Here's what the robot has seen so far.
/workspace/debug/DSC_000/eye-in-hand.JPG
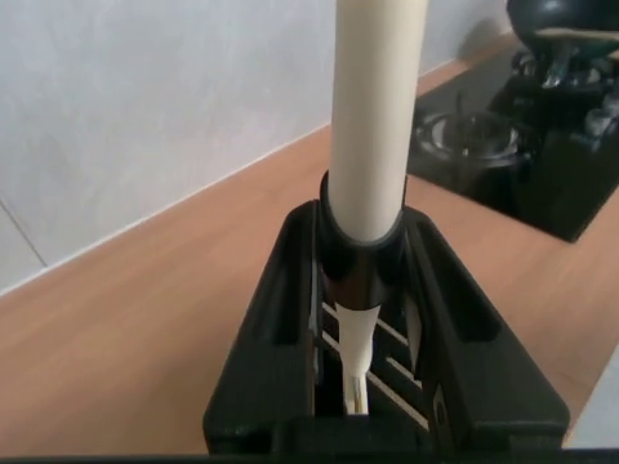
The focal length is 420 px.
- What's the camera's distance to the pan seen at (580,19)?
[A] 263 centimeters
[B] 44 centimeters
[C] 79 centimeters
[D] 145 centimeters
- C
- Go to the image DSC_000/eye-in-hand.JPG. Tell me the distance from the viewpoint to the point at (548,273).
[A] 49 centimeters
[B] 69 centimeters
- A
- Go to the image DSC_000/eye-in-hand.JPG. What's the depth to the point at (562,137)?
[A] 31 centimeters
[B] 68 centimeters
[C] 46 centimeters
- B
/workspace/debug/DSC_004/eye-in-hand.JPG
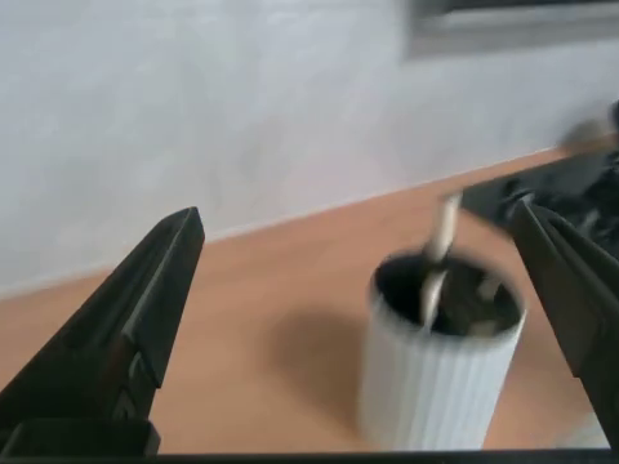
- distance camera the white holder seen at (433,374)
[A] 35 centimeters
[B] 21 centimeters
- A
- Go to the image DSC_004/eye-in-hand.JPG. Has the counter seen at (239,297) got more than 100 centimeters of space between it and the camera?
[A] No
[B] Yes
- A
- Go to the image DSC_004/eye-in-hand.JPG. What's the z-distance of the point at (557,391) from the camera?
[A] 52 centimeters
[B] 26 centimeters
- A
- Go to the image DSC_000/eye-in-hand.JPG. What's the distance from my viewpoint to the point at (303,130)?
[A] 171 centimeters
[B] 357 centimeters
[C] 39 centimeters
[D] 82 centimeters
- D
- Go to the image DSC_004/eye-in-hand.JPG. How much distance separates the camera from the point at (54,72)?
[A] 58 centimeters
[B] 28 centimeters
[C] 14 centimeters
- A
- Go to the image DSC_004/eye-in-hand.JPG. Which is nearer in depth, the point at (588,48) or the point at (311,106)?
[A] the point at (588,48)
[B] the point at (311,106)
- B
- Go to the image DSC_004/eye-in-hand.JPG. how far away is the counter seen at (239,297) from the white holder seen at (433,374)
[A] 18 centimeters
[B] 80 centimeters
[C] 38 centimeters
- C
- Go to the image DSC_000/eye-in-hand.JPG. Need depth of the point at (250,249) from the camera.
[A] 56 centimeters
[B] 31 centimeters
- A
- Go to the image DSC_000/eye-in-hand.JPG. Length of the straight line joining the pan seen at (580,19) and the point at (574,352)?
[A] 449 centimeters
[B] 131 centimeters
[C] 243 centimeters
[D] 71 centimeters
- D
